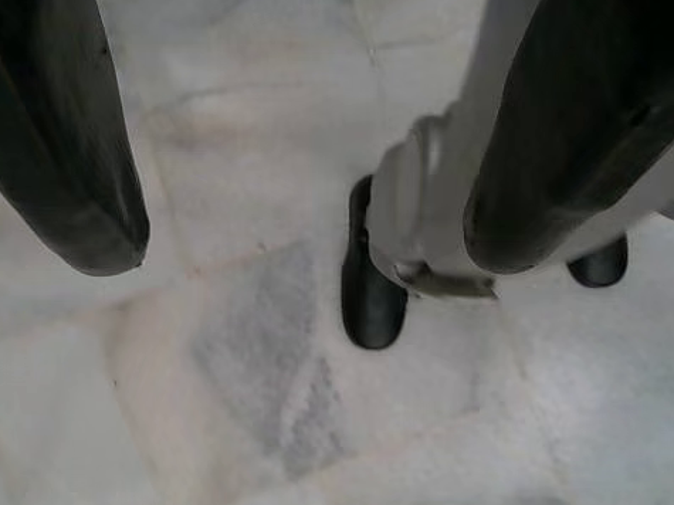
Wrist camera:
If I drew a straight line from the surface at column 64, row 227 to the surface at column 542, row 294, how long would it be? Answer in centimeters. Taking depth into account, the surface at column 64, row 227 and the surface at column 542, row 294 are 62.2 centimeters apart.
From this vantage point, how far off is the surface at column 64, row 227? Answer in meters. The range from the camera to the surface at column 64, row 227 is 0.078 meters.
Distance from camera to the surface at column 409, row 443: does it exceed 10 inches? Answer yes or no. Yes
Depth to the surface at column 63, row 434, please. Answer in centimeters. In camera coordinates, the surface at column 63, row 434 has a depth of 57.6 centimeters.
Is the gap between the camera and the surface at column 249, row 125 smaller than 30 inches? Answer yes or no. Yes
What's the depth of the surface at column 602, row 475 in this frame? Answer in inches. The distance between the lens and the surface at column 602, row 475 is 23.9 inches.
